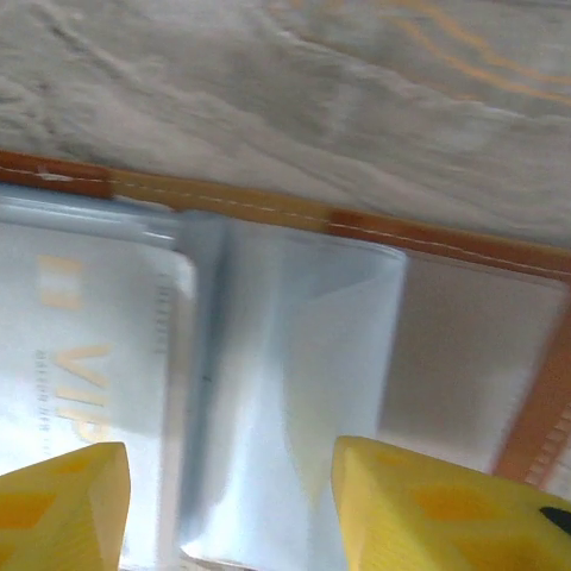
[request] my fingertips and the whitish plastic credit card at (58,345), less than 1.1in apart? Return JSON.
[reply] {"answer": false}
